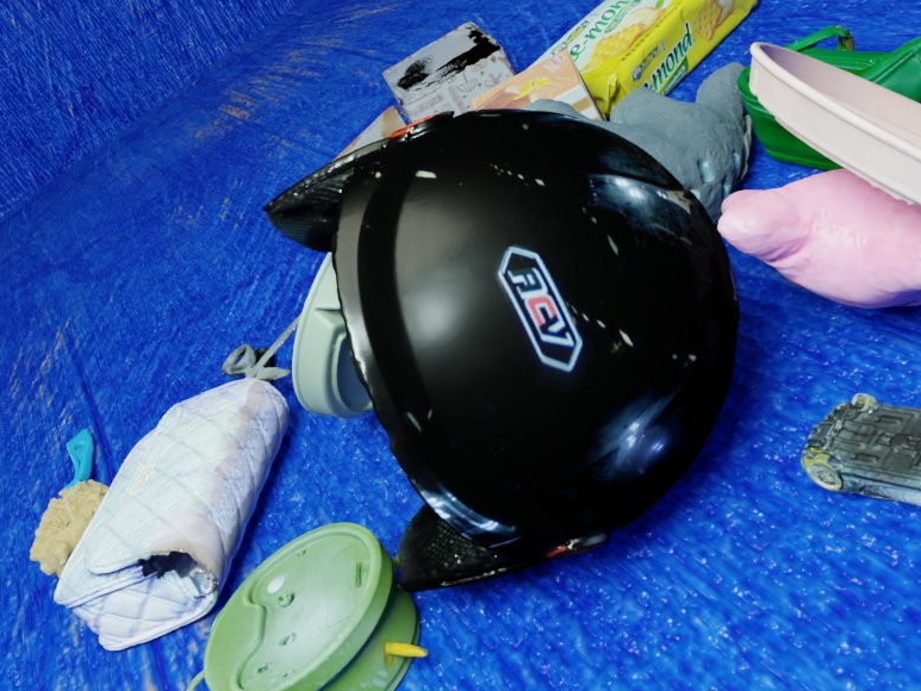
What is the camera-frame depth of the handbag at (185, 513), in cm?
80.2
